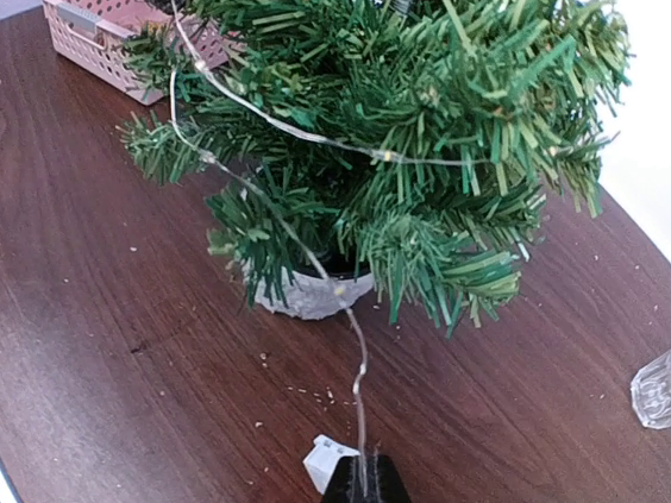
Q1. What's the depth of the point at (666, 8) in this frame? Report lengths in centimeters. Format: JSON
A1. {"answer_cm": 33.1}

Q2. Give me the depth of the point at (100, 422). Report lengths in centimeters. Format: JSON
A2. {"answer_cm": 19.8}

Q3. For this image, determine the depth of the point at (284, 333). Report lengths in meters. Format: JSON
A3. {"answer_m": 0.263}

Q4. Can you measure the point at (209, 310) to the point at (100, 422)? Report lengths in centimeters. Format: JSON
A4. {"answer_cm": 10.3}

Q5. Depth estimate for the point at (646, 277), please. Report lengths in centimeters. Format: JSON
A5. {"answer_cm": 41.3}

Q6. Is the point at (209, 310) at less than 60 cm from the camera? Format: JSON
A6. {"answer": true}

